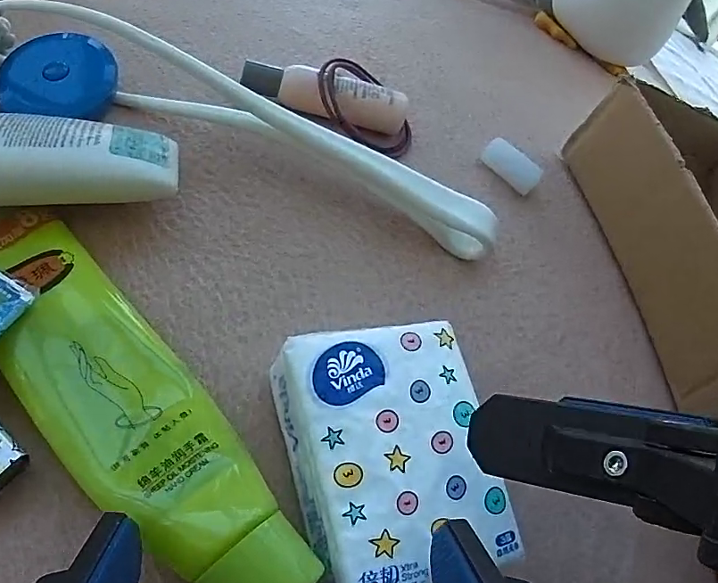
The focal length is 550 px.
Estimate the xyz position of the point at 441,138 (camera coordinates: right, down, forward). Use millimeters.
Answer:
(41, -75, 261)

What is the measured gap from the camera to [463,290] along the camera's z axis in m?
0.21

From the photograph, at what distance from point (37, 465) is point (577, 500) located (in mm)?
182

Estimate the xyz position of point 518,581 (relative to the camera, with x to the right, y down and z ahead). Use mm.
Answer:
(31, 52, 88)

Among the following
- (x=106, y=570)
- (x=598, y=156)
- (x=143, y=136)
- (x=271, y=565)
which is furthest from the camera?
(x=598, y=156)

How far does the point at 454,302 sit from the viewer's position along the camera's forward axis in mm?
207

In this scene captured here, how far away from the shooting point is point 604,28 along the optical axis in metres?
0.39

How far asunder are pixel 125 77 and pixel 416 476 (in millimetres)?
198

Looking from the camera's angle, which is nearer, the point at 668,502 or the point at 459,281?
the point at 668,502

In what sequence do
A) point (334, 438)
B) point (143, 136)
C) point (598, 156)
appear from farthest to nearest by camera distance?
1. point (598, 156)
2. point (143, 136)
3. point (334, 438)

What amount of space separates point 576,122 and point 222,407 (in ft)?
0.98

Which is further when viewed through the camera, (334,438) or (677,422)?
(334,438)

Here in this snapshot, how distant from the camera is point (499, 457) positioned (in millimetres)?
122

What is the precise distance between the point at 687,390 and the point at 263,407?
7.69 inches

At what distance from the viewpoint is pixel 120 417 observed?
0.416 feet

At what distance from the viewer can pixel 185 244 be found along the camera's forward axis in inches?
6.98

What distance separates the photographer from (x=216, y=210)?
18.9 centimetres

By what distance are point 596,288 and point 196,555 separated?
214 millimetres

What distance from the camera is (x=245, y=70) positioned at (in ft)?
0.71

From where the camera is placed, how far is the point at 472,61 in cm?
32.2

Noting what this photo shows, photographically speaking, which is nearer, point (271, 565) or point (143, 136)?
point (271, 565)

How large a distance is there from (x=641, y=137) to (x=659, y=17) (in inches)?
9.13

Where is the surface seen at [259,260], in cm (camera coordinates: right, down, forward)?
(-3.3, -1.1, 18.5)
